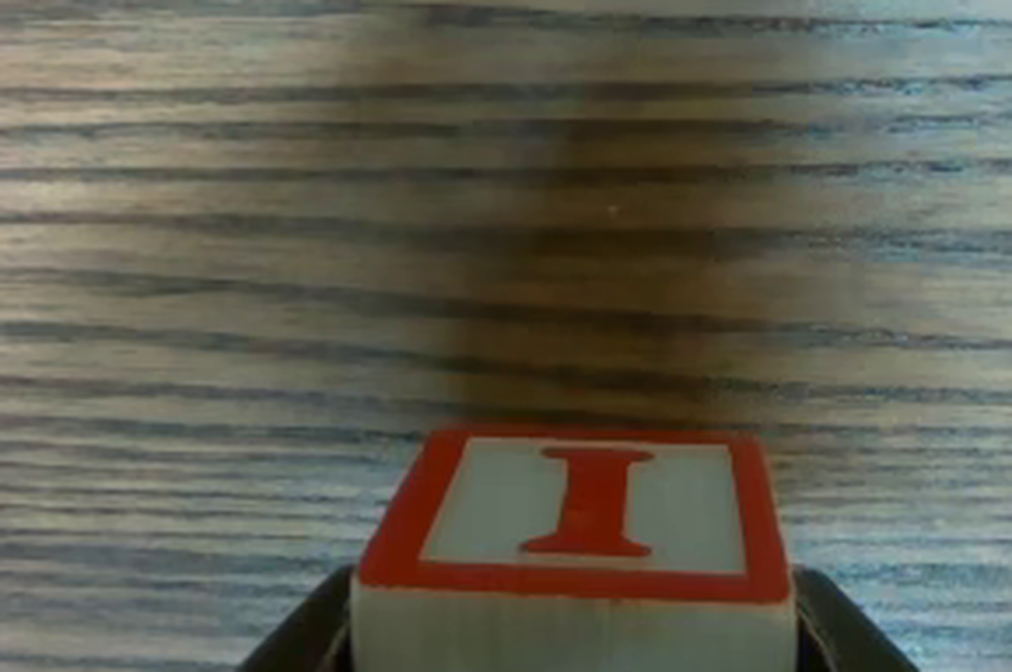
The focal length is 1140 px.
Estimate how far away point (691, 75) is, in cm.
11.2
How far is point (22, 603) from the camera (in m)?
0.126
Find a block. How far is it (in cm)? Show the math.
Pixel: (572, 589)
Opposite edges: (351, 638), (796, 638)
Size in the image = 796 − 351 = 445 px
Real size ≈ 3.1 cm
Distance = focal length × real size ÷ size in the image = 1140 × 3.1 ÷ 445 = 7.9 cm
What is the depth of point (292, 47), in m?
0.115
